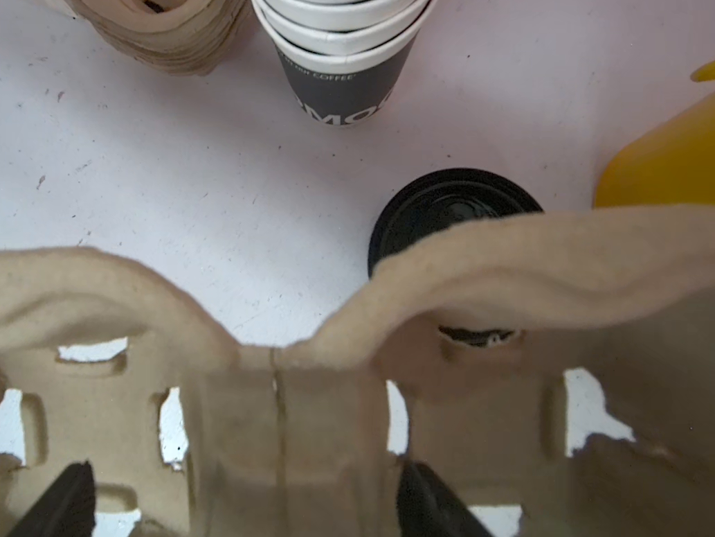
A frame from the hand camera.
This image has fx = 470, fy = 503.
[request] Identify the one closer to the camera: the surface at (502, 454) or the surface at (493, 197). Answer in a sentence.
[reply] Weighing the surface at (502, 454) against the surface at (493, 197) for camera distance, the nearer is the surface at (502, 454).
[request] Identify the one closer to the camera: the surface at (536, 256) or the surface at (165, 480). Answer in a sentence.
[reply] Weighing the surface at (536, 256) against the surface at (165, 480) for camera distance, the nearer is the surface at (536, 256).
[request] Identify the one closer to the camera: the surface at (542, 393) or the surface at (75, 206). Answer in a sentence.
[reply] Weighing the surface at (542, 393) against the surface at (75, 206) for camera distance, the nearer is the surface at (542, 393).
[request] How far does the surface at (405, 206) lie from the point of view of this shot? Answer in a sentence.
[reply] Along the camera's viewing axis, the surface at (405, 206) is 27.4 cm out.
[request] Determine the distance from the surface at (165, 480) to the surface at (405, 206). Answer in a sentence.
[reply] A straight line from the surface at (165, 480) to the surface at (405, 206) would be 19.2 cm long.
